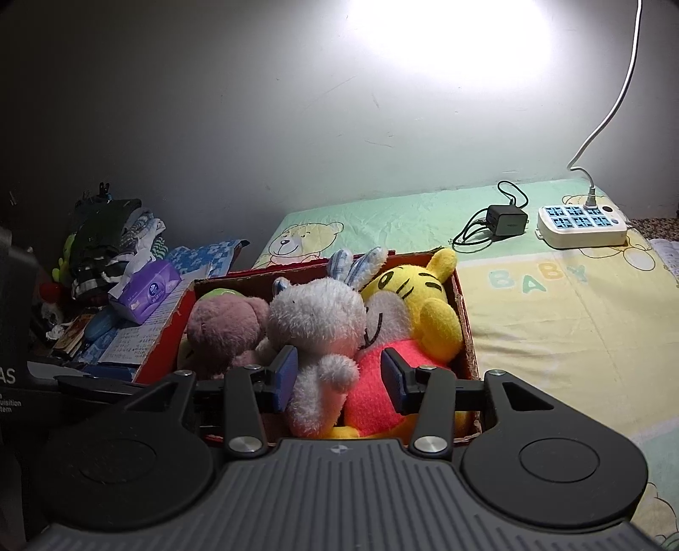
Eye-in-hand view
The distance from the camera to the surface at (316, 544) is 33 mm.
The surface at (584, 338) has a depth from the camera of 289 mm.
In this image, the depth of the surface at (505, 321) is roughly 349 mm.
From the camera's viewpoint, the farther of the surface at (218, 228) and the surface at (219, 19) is the surface at (218, 228).
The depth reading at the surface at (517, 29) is 408 mm.
